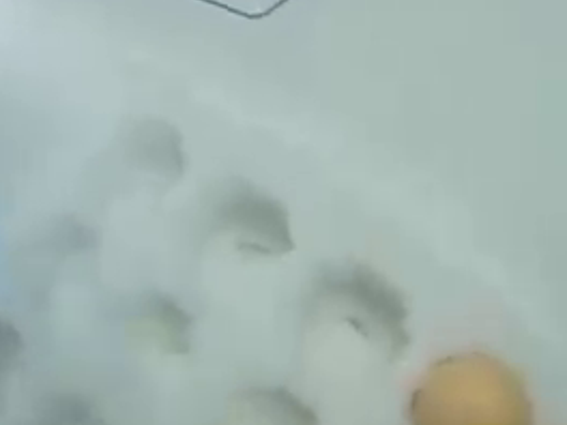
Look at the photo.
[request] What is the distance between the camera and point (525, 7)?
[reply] About 21.5 cm from the camera.
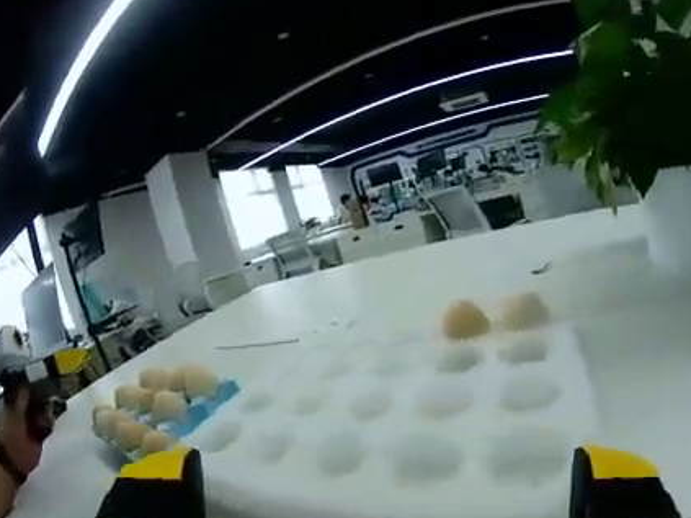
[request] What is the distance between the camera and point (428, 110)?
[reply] About 468.8 cm from the camera.
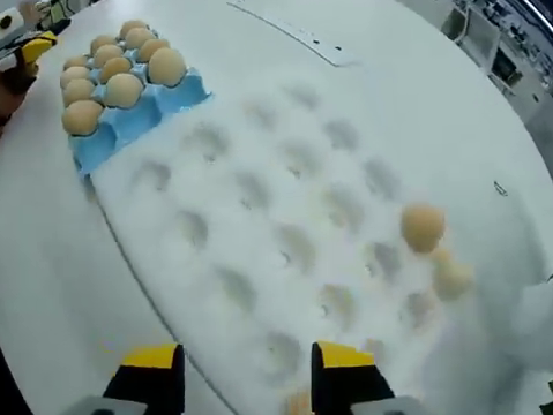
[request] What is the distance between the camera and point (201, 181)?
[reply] About 17.4 cm from the camera.
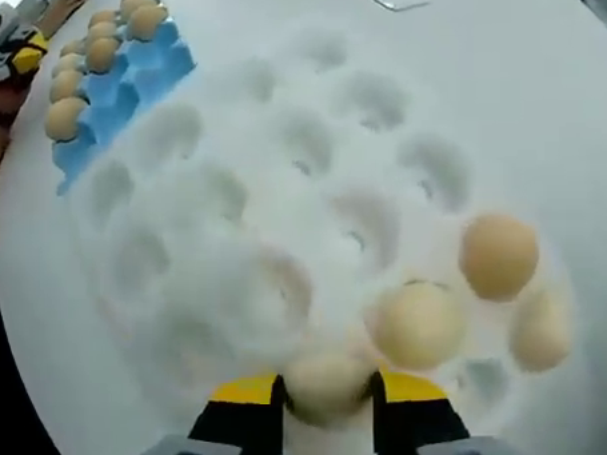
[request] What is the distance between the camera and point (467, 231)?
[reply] About 12.3 cm from the camera.
